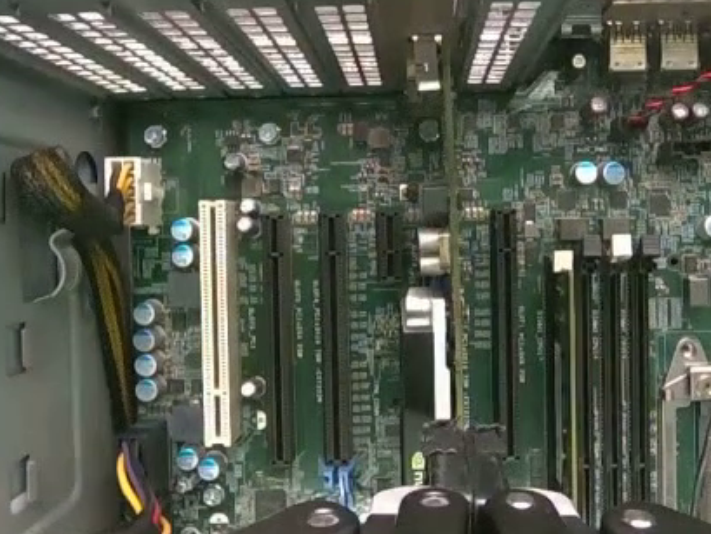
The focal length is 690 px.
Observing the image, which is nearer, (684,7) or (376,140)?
(684,7)

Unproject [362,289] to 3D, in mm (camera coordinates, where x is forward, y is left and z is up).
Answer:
(251, -3, -8)

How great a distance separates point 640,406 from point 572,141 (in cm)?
9.9

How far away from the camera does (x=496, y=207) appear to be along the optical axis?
24.4 centimetres

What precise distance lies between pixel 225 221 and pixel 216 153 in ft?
0.098

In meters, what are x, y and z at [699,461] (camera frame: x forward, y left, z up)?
(0.240, -0.125, -0.071)

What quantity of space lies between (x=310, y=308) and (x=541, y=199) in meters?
0.093

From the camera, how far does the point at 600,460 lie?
24.2 cm

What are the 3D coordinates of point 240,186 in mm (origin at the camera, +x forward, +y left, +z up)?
(253, 41, 29)

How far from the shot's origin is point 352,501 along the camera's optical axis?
24.9 cm

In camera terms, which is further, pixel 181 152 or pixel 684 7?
pixel 181 152

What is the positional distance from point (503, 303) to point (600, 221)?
46mm

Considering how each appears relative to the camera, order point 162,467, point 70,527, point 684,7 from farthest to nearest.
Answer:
1. point 162,467
2. point 70,527
3. point 684,7

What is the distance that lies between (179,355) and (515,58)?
15.7cm

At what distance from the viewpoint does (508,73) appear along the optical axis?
0.715 ft

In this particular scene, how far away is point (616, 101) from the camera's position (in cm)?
23.8

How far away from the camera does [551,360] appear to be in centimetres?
24.4

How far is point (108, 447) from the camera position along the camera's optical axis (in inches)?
9.95

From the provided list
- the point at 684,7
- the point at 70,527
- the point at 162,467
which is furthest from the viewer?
the point at 162,467

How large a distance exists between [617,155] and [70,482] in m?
0.216

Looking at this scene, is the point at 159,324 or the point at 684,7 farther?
the point at 159,324

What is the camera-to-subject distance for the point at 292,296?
0.827 ft

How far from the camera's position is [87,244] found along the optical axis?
0.227 metres
